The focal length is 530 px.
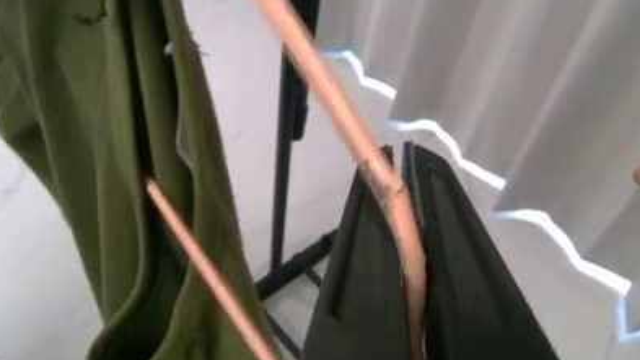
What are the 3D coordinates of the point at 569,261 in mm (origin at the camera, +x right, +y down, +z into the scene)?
(637, 207, 1309)

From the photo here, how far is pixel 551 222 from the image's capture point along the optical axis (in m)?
1.347

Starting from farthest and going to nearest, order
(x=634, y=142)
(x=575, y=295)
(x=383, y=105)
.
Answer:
(x=383, y=105)
(x=575, y=295)
(x=634, y=142)

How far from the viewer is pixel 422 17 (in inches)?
51.59

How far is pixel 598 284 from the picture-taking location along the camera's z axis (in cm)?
127.2

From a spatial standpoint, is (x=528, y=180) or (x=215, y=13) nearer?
(x=528, y=180)

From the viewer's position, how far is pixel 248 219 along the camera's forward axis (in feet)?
4.258

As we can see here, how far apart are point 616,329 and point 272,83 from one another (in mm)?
1141

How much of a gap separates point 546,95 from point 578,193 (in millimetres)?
254

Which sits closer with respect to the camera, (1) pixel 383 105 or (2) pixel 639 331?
(2) pixel 639 331

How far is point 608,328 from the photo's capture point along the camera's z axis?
1.195m

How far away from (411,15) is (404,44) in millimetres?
93

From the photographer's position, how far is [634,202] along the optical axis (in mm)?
1117

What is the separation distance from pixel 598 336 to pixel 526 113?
1.806 ft

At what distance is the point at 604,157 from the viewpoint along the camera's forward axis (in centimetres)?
114.0

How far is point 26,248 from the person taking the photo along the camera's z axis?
1169mm

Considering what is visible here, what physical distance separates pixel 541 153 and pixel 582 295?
14.24 inches

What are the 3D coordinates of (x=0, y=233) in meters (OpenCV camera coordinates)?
(-0.687, 0.115, 1.181)

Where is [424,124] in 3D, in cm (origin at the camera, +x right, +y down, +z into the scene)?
(31.1, -16.6, 155.5)

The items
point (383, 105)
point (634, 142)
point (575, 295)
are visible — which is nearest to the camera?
point (634, 142)

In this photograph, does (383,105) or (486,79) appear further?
(383,105)

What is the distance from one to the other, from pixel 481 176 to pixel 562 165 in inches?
10.13

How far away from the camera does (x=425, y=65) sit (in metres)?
1.410
